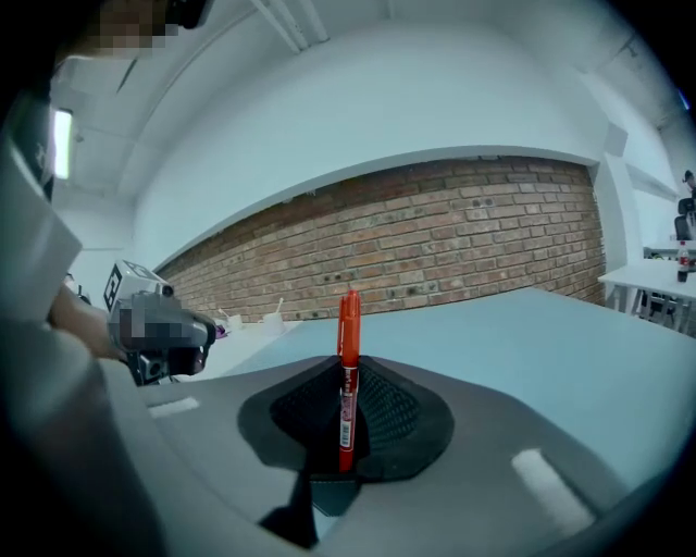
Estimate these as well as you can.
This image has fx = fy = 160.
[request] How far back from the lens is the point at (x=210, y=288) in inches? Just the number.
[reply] 41.7
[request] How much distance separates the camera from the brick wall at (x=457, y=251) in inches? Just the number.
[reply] 25.3
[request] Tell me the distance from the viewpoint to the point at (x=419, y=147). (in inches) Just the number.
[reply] 20.3
